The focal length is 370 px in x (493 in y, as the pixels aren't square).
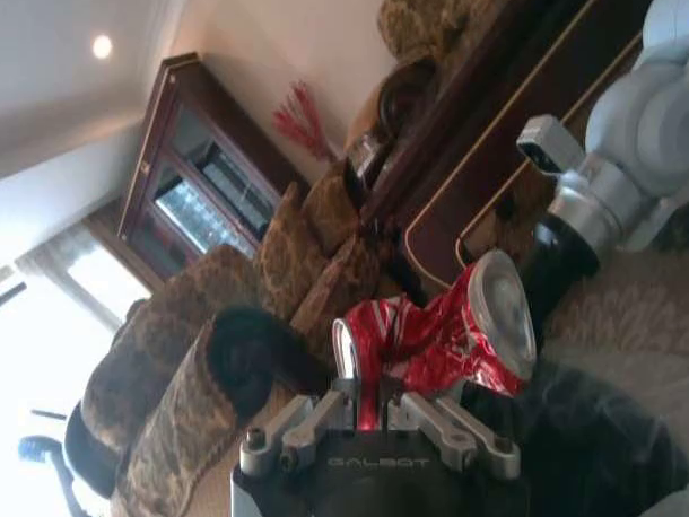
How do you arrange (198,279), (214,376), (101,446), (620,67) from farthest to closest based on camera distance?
(198,279) > (101,446) > (214,376) > (620,67)

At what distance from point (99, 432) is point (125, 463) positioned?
0.154 m

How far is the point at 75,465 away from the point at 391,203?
51.29 inches

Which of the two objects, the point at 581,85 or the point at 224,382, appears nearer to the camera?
the point at 581,85

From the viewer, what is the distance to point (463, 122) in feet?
2.462

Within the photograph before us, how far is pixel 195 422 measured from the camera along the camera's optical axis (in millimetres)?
863

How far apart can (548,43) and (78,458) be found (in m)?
1.657

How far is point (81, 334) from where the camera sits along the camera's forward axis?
3.276 metres

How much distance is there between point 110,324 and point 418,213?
3.452m

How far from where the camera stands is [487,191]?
78.8 centimetres

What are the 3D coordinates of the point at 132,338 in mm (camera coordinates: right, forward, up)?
(-822, 1422, -232)

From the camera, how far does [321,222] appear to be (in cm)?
161.0

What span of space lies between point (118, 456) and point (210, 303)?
0.552 m

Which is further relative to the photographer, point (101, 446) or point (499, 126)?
point (101, 446)

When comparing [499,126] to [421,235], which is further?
[421,235]

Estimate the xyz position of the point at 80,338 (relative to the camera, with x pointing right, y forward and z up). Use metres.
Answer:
(-2.351, 3.266, -0.533)

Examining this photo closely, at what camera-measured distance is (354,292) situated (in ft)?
4.044

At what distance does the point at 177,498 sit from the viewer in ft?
3.234

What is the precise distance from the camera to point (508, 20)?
0.659m

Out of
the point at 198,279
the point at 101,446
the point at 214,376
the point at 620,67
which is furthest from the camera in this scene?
the point at 198,279

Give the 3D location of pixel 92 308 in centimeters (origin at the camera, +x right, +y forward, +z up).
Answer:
(-227.7, 330.8, -34.0)

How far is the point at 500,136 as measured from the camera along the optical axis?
740mm

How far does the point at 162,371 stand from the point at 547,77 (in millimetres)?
1378
